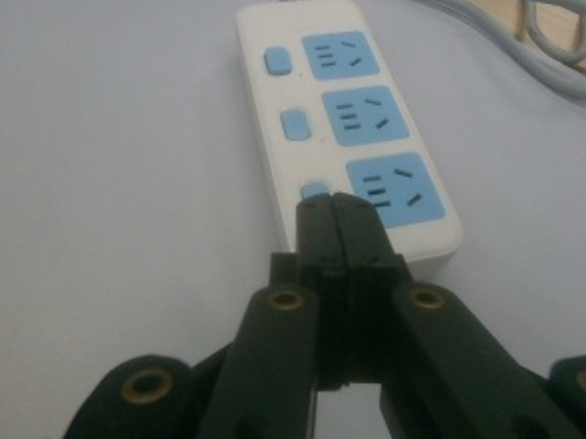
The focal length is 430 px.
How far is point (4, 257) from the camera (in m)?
0.19
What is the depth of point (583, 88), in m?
0.26
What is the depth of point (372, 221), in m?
0.10
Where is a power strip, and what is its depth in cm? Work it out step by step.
Pixel: (338, 136)
Endpoints: (265, 159), (414, 125)
Size in pixels = √((414 - 265)² + (159 - 125)²) = 153 px
Physical size ≈ 7.3 cm
Depth = focal length × physical size / size in pixels = 430 × 7.3 / 153 = 20.5 cm
